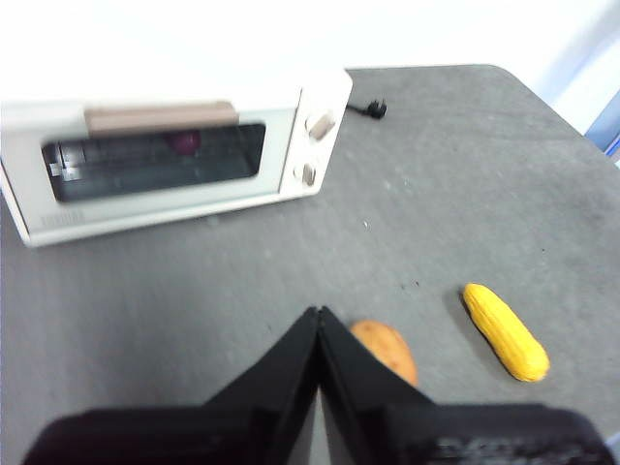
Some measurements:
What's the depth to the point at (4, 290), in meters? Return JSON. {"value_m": 0.466}
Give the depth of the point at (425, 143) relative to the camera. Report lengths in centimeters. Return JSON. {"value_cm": 82.5}
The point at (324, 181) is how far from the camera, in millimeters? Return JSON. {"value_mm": 691}
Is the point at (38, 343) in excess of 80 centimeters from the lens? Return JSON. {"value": false}
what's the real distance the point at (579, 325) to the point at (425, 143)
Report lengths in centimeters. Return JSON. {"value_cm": 39.8}
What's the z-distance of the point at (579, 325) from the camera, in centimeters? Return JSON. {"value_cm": 61.7}
